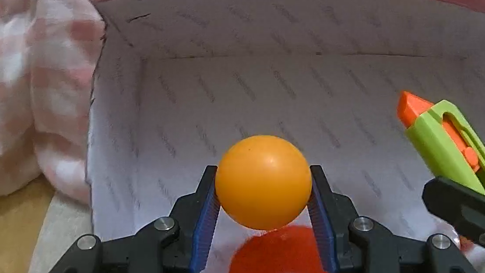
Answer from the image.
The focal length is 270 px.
### Plotting raw top-origin pixel (x, y) centers on a standard y-up chart, which point sits nearer the chart's top, the red disc or the orange ball?
The red disc.

### Reading the image from its top edge downward, does the orange ball come after the red disc?
No.

